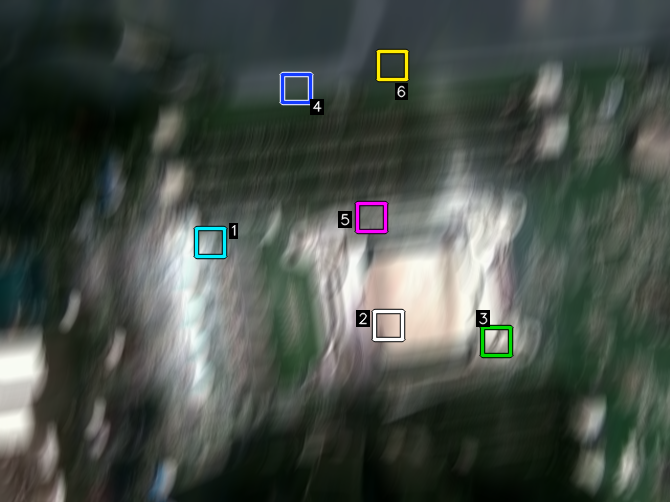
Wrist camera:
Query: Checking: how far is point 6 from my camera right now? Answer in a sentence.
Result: Point 6 has a depth from the camera of 6.4 inches.
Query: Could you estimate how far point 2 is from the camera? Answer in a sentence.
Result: In camera coordinates, point 2 has a depth of 6.7 inches.
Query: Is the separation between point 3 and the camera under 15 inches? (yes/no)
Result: Yes.
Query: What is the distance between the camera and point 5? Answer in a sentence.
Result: Seen from the camera, point 5 lies at a depth of 6.9 inches.
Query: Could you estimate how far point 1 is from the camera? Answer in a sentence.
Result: The range from the camera to point 1 is 6.8 inches.
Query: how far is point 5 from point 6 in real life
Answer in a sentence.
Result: The actual distance between point 6 and point 5 is close to 2.4 inches.
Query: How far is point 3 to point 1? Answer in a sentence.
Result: As the crow flies, point 3 to point 1 is 5.0 inches.
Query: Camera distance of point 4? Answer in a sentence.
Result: The scene depth at point 4 is 6.8 inches.
